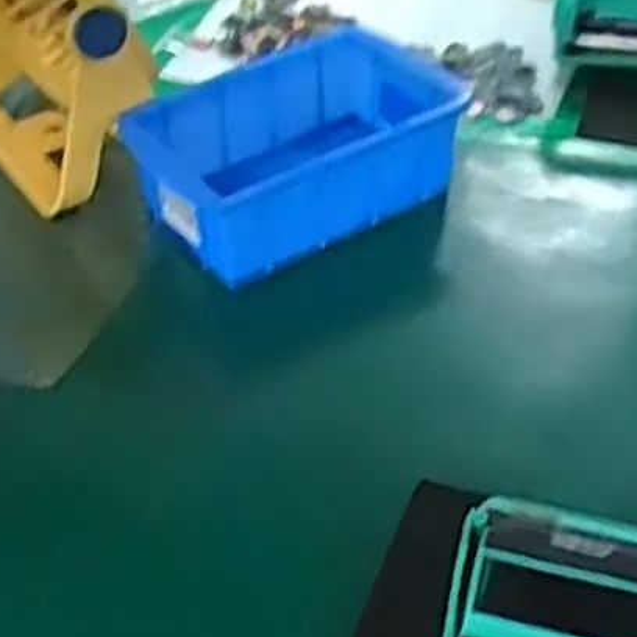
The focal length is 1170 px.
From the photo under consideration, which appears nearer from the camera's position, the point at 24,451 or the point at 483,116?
the point at 24,451

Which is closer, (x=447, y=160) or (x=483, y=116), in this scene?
(x=447, y=160)

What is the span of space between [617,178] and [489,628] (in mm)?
349

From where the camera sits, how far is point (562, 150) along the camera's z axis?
623mm

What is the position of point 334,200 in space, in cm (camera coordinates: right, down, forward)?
(0.7, -5.4, 53.3)

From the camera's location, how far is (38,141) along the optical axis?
0.634 metres

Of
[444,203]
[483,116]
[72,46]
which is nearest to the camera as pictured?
[72,46]

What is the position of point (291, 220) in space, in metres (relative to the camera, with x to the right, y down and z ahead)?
(-0.012, -0.044, 0.526)

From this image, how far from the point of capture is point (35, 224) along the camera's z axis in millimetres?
595

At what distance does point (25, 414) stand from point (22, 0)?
0.191m

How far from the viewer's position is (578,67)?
2.234ft

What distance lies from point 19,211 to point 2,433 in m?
0.163

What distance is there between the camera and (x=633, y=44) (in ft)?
2.170

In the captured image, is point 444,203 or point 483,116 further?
point 483,116

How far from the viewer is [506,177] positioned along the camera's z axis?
598 mm

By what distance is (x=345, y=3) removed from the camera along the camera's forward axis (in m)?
0.780

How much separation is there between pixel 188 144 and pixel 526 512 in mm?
307

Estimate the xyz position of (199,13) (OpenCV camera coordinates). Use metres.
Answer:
(-0.078, -0.200, 0.761)

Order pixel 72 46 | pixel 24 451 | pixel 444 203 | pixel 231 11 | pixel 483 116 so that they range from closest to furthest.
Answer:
1. pixel 24 451
2. pixel 72 46
3. pixel 444 203
4. pixel 483 116
5. pixel 231 11

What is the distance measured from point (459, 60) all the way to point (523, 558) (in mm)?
439

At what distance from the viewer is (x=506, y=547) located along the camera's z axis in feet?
1.074

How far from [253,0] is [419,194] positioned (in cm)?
27.3

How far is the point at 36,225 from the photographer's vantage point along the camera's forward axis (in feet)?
1.954
